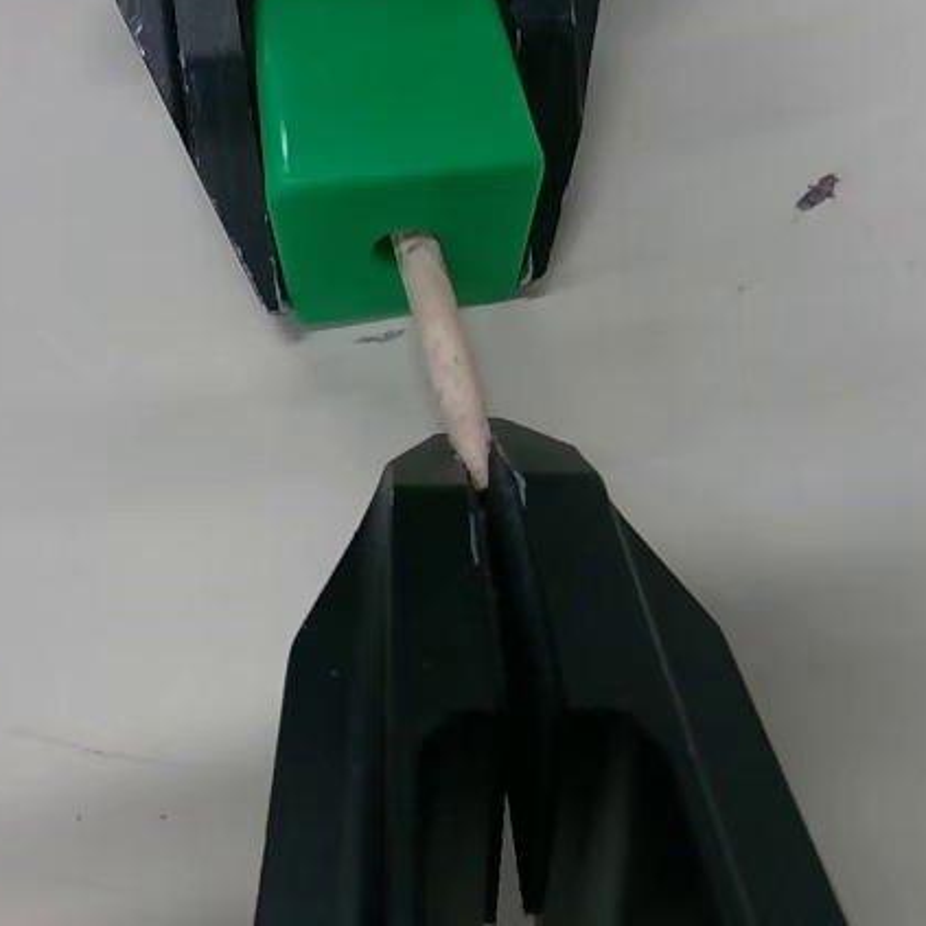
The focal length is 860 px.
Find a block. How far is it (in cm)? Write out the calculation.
Position in the image: (390, 93)
Edge pixels: (264, 160), (532, 131)
Size in the image = √((532 − 264)² + (160 − 131)²) = 270 px
Physical size ≈ 2.8 cm
Depth = focal length × physical size / size in the image = 860 × 2.8 / 270 = 8.9 cm
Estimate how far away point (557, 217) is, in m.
0.109
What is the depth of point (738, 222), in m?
0.113
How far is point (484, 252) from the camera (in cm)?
10.0
